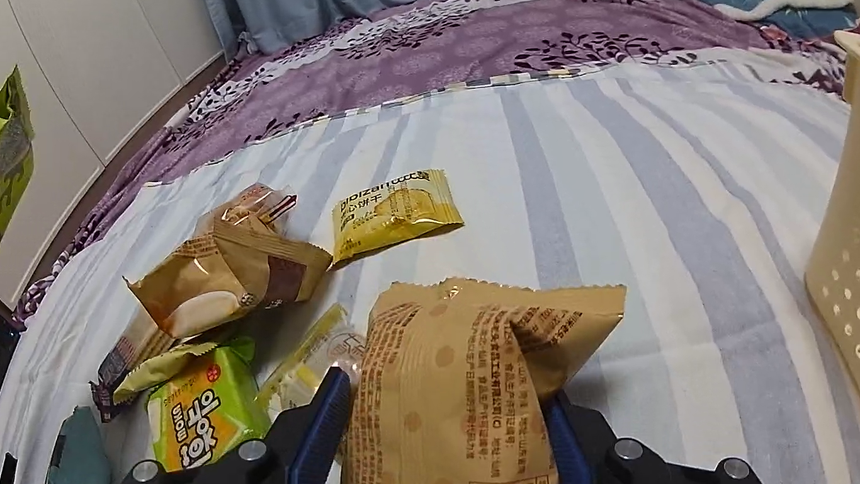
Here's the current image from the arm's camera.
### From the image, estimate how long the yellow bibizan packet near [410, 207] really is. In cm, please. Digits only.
7.0

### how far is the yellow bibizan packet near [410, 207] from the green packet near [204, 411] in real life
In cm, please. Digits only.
14.5

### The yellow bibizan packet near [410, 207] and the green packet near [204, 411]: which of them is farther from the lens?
yellow bibizan packet

